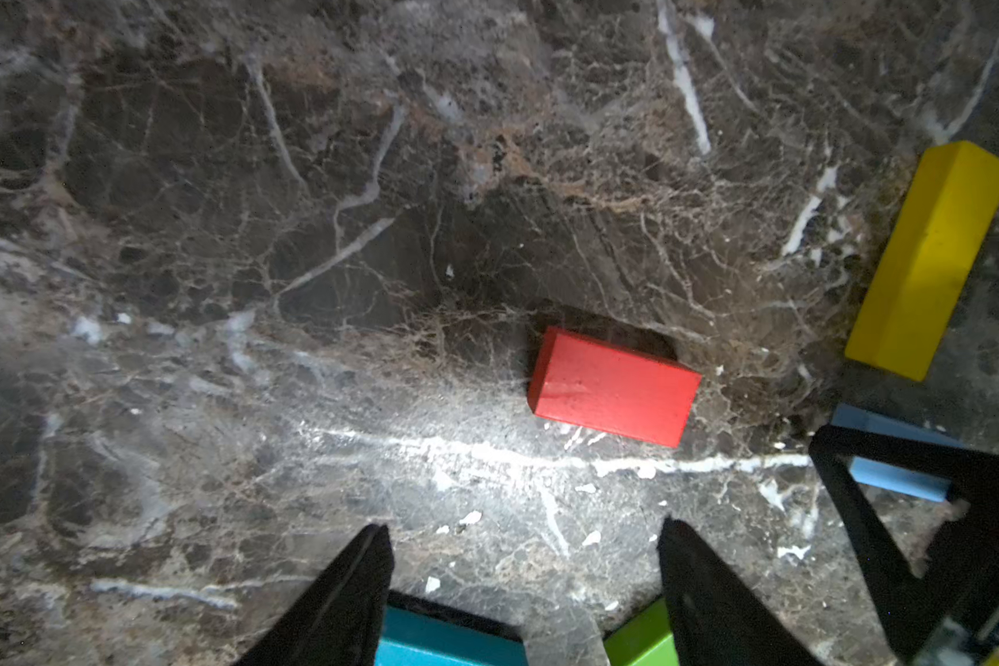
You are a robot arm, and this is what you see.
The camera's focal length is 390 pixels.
In the plane at right angles to the fingers, the tool must move to align with the red block by 34 mm to the right and 4 mm up.
